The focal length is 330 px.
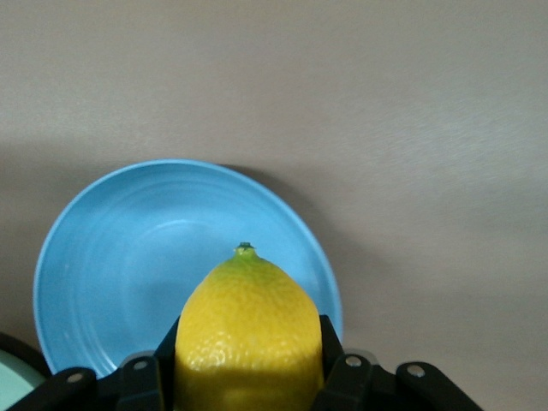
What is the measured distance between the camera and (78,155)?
22.7cm

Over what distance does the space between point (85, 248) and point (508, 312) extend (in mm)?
272

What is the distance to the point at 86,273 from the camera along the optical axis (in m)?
0.222

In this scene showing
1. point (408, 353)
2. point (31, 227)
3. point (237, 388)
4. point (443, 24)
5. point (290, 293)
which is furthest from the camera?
point (31, 227)

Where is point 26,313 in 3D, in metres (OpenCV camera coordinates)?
(-0.190, 0.081, 0.249)

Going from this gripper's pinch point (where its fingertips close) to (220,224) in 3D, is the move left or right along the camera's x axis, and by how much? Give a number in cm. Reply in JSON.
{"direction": "left", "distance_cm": 2.5}

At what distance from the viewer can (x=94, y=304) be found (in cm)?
22.7

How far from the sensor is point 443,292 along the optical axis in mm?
207

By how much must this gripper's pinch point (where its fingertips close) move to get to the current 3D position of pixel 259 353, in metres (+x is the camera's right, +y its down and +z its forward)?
(0.006, -0.012, -0.056)

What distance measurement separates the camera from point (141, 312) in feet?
0.749

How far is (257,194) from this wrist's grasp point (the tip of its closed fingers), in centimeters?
7.4

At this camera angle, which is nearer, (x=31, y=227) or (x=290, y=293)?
(x=290, y=293)

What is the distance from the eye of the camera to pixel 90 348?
231 millimetres

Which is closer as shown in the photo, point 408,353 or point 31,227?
point 408,353

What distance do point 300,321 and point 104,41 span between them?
0.706 ft

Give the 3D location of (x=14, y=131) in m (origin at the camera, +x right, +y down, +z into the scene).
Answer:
(-0.185, -0.053, 0.231)

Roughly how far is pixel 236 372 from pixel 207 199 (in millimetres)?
124

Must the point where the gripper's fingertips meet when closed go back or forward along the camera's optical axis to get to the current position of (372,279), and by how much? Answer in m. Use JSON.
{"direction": "forward", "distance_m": 0.048}

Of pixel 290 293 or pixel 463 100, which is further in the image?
pixel 463 100

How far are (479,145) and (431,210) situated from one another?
1.82 inches

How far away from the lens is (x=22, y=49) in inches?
8.77

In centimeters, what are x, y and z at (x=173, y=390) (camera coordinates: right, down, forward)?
(-3.6, 6.4, 11.4)

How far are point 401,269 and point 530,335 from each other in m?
0.088

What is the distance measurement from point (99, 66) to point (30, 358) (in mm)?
226

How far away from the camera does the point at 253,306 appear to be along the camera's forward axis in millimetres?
117

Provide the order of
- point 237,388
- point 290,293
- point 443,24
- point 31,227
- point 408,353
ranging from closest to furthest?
point 237,388, point 290,293, point 443,24, point 408,353, point 31,227

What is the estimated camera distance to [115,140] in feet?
0.729
